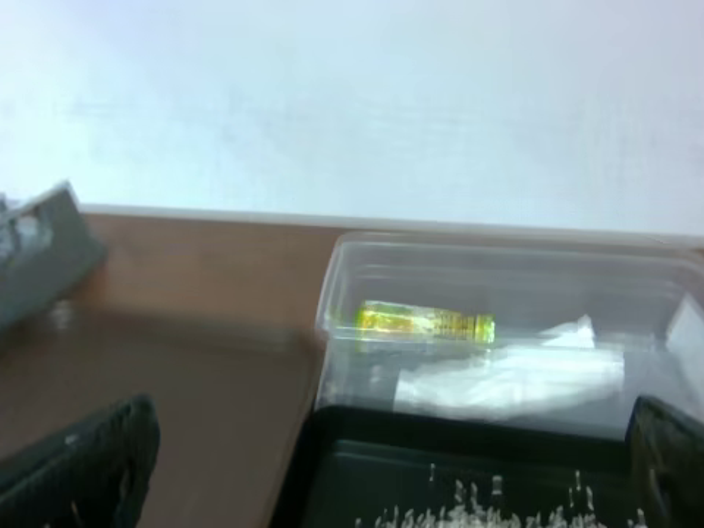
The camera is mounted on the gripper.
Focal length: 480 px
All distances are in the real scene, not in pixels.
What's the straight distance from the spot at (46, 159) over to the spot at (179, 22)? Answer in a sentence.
The 3D distance between the spot at (46, 159) and the spot at (179, 22) comes to 28.1 cm.
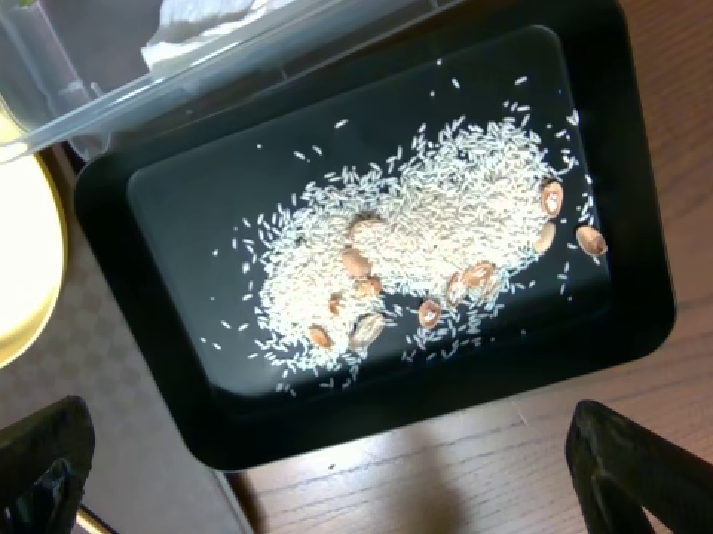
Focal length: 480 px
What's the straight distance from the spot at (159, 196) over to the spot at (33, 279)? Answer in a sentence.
The 3D distance between the spot at (159, 196) and the spot at (33, 279) comes to 9.5 cm.
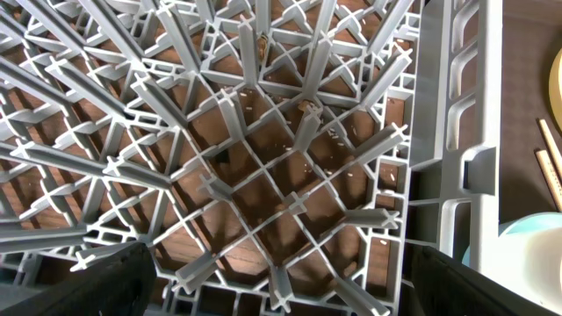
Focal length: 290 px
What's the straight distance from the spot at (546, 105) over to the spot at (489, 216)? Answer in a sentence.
The 3D distance between the spot at (546, 105) and the spot at (489, 216) comes to 20.8 cm.
